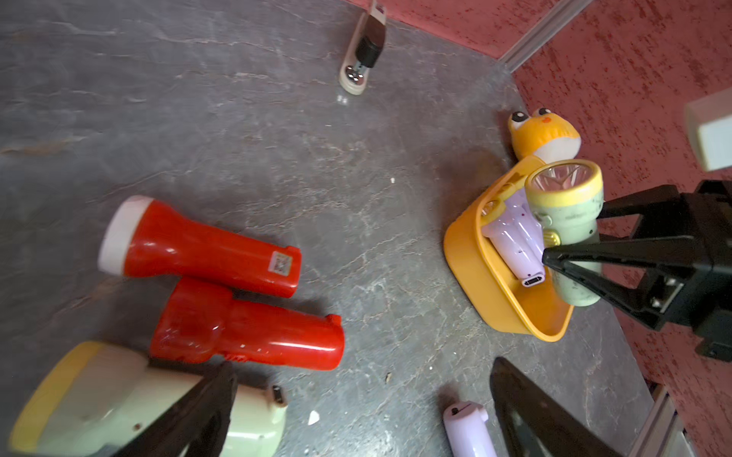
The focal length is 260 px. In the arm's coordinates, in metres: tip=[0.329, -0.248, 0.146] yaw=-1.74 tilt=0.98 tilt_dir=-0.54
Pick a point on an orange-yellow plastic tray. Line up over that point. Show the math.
Orange-yellow plastic tray: at (514, 308)
Where the gripper would land: (293, 360)
Offset right in the picture ≈ 0.214 m
Offset up in the picture ≈ 0.042 m
Picture right, in the arm's axes = (cos(yaw), sin(yaw)) = (cos(-1.74), sin(-1.74)) = (-0.168, -0.986)
Picture up, in the arm's axes = (-sin(yaw), cos(yaw)) = (0.986, -0.168)
Move = offset right × picture right + offset up × picture up = 0.214 × (-0.168, -0.986) + 0.042 × (0.986, -0.168) = (0.005, -0.218) m
Target = tip + move = (0.329, -0.248) + (0.005, -0.218) = (0.334, -0.466) m
Distance to move = √(0.005² + (-0.218)²) = 0.218 m
Lined up already (within 0.02 m)? 0.218 ≥ 0.02, so no
